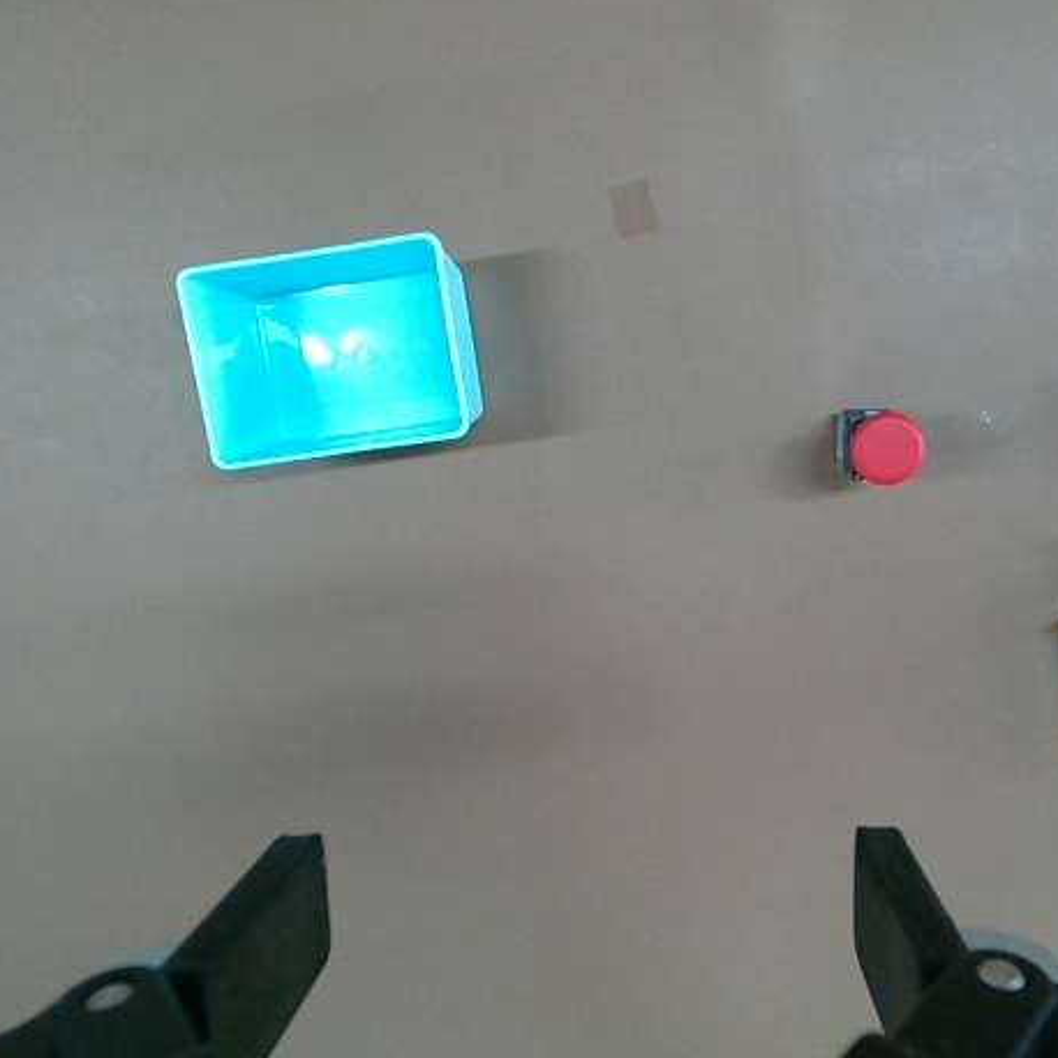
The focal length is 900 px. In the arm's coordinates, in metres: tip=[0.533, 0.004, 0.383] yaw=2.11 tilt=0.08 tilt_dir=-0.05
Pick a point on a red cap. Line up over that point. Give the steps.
Red cap: at (888, 444)
Where the gripper would land: (665, 513)
Offset right in the image ≈ 0.120 m
Offset up in the image ≈ 0.046 m
Image right, in the arm's axes = (cos(yaw), sin(yaw)) = (cos(2.11), sin(2.11)) = (-0.513, 0.858)
Image up, in the arm's axes = (-sin(yaw), cos(yaw)) = (-0.858, -0.513)
Move = offset right × image right + offset up × image up = 0.120 × (-0.513, 0.858) + 0.046 × (-0.858, -0.513) = (-0.101, 0.079) m
Target = tip + move = (0.533, 0.004) + (-0.101, 0.079) = (0.432, 0.083) m
Length of the move = √((-0.101)² + 0.079²) = 0.128 m
Lined up already (within 0.02 m)? 0.128 ≥ 0.02, so no
